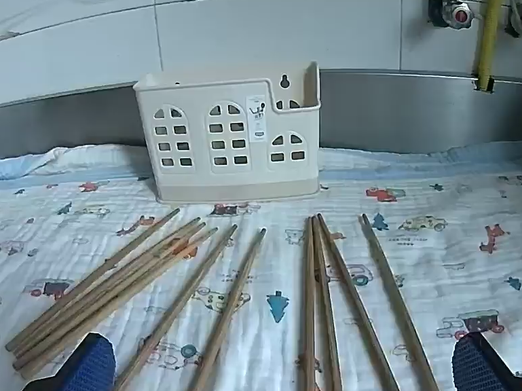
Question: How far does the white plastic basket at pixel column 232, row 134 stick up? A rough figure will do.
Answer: roughly 0.14 metres

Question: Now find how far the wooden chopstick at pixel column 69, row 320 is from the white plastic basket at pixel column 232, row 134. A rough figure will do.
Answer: roughly 0.24 metres

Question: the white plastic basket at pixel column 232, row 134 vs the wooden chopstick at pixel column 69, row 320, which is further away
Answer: the white plastic basket

